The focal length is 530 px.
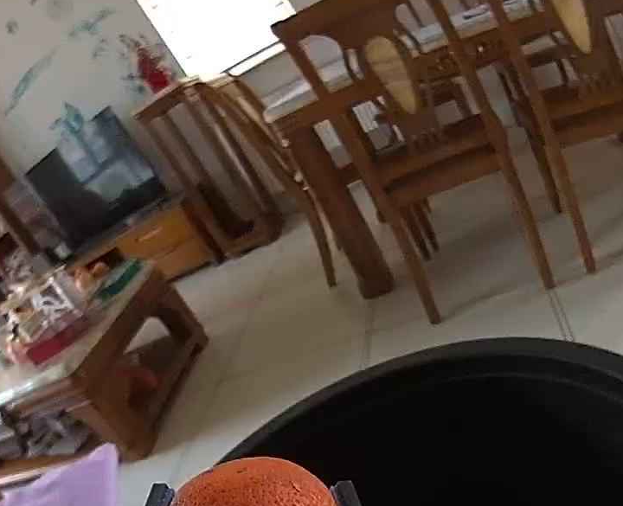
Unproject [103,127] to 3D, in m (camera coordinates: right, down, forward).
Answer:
(-1.275, -0.846, 3.176)

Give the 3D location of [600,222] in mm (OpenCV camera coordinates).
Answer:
(976, -151, 1634)

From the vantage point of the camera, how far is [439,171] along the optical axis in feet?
4.84

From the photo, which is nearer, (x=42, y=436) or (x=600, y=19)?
(x=600, y=19)

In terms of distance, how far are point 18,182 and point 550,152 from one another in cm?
349.1

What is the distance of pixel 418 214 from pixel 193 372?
108.2 cm

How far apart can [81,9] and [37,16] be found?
0.35 metres

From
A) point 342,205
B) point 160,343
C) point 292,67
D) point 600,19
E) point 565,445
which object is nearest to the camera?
point 565,445

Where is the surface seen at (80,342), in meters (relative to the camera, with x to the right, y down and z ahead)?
(-0.809, 0.295, 1.738)

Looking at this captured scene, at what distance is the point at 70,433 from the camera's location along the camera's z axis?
1851 mm

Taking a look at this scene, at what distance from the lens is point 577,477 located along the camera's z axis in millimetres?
216

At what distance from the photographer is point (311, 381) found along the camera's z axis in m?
1.63

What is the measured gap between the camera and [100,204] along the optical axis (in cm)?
341.8

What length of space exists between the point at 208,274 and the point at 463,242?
1.66m

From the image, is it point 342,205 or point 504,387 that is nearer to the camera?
point 504,387

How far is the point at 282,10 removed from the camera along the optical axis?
3.05 metres

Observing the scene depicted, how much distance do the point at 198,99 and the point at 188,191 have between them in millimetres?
562

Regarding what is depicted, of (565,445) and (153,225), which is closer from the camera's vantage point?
(565,445)

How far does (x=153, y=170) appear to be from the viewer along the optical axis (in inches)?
128.06

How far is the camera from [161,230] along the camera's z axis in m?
3.18

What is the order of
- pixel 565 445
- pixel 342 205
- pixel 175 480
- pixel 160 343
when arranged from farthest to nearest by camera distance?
pixel 160 343, pixel 342 205, pixel 175 480, pixel 565 445

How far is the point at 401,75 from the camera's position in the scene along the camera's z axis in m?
1.32

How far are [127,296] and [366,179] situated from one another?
102.5cm
